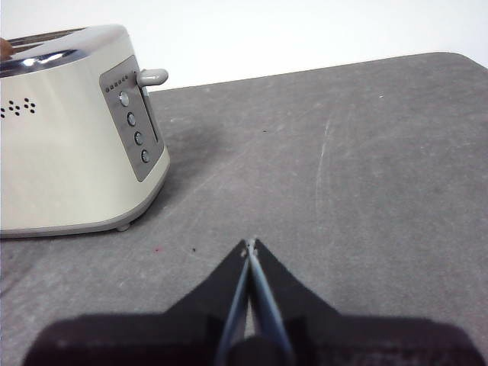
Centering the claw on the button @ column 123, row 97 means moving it 12.2 centimeters to the left and 2.8 centimeters up.
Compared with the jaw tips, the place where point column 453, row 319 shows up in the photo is lower.
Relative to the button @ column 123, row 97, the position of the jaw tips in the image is lower.
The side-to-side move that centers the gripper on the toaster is 14.8 centimeters to the left.
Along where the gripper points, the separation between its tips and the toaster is 19.4 centimeters.
